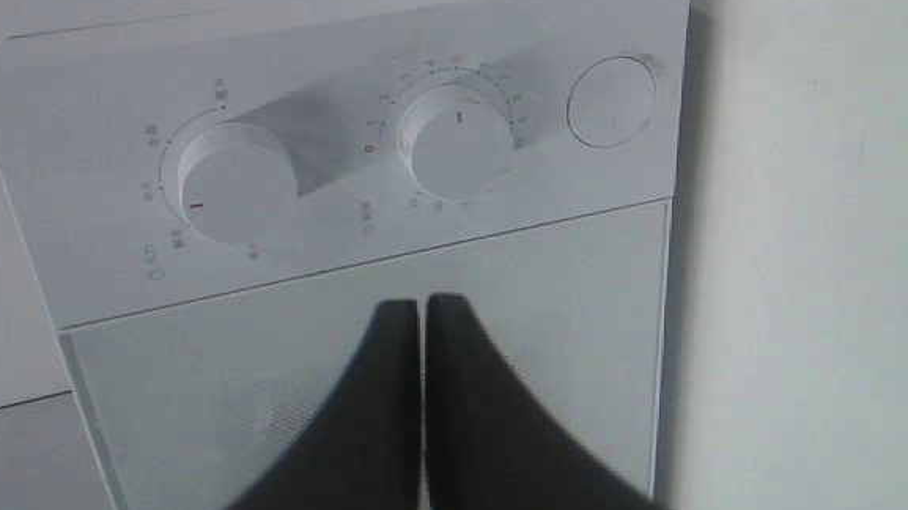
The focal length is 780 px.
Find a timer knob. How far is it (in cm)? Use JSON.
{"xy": [455, 139], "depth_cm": 26.1}
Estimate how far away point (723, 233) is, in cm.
31.2
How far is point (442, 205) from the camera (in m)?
0.290
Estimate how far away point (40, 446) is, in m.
1.201
